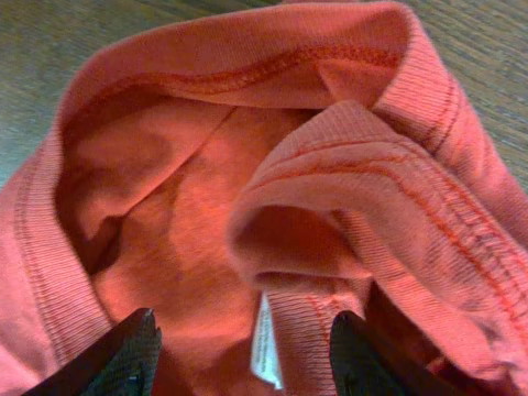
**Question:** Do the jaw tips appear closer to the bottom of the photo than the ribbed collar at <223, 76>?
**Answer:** yes

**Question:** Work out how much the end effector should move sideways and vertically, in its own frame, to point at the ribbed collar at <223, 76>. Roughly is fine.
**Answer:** left: 1 cm, up: 6 cm

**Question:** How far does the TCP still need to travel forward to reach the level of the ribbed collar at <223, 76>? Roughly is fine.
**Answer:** 7 cm

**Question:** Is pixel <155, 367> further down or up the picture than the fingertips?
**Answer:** down

